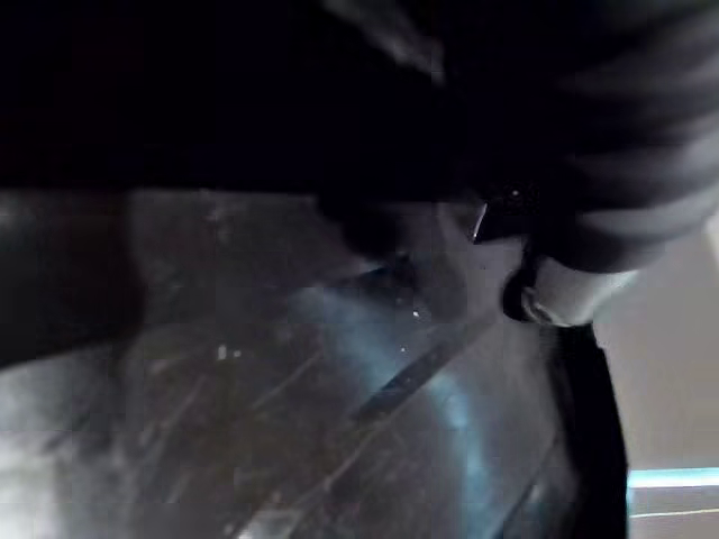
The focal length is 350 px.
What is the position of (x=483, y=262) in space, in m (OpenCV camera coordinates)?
(0.041, -0.010, 0.124)

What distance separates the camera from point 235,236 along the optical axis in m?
0.066

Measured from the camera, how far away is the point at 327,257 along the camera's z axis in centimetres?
8.2

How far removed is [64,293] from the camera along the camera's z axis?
48 mm

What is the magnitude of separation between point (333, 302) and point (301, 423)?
28 mm

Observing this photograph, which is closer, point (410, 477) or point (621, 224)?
point (621, 224)

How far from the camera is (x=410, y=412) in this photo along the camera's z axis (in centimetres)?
9.8

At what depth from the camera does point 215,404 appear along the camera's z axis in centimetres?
6.2

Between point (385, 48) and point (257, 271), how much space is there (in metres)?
0.069

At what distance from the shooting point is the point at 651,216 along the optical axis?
60 mm

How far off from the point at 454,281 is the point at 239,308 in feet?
0.234

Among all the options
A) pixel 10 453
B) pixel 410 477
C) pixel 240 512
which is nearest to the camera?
pixel 10 453

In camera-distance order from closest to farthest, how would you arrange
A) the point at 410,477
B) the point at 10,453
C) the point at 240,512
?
the point at 10,453 → the point at 240,512 → the point at 410,477

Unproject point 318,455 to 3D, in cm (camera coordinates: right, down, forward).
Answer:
(-1.1, 3.5, 7.5)

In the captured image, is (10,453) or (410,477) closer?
(10,453)

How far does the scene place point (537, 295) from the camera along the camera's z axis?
0.299 ft

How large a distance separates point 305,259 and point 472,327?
0.236 ft

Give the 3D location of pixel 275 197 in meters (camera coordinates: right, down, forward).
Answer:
(-0.019, -0.019, 0.072)

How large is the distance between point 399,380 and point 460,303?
36 millimetres

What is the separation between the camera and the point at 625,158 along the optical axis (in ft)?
0.180

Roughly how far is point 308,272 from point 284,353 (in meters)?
0.018

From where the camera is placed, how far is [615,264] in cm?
7.1
